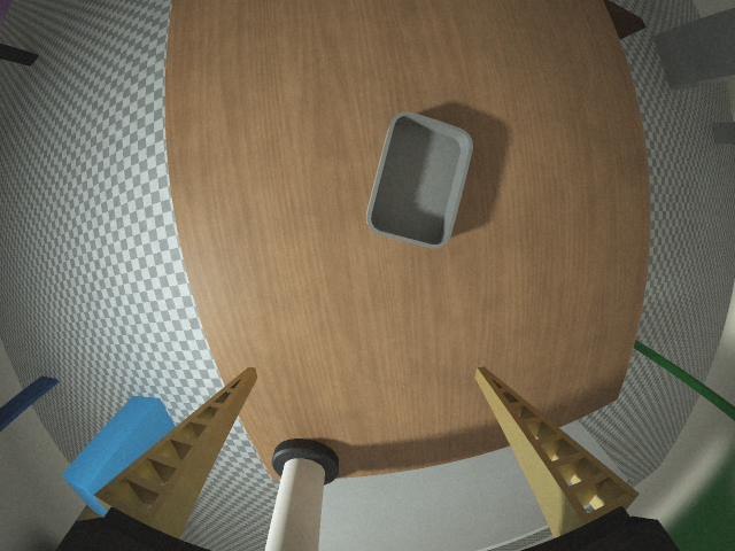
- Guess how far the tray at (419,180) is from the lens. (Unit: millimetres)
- 242mm or so.
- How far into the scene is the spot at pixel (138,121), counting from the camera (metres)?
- The camera is 0.953m from the spot at pixel (138,121).
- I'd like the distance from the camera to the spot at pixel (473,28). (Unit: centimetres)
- Roughly 20.3cm.
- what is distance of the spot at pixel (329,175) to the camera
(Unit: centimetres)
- That's 24.2cm.
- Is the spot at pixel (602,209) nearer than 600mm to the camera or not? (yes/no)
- Yes
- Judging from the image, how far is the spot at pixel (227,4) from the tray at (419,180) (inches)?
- Around 11.7in.
